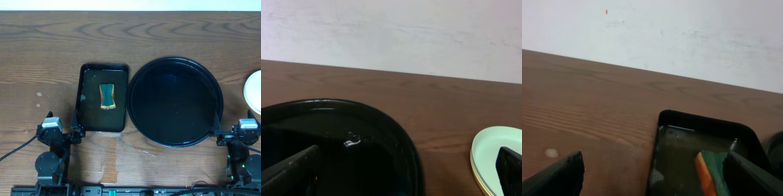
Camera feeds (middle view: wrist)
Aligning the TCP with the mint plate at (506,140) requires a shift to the right.
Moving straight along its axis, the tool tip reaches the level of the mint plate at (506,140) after 20.7 cm.
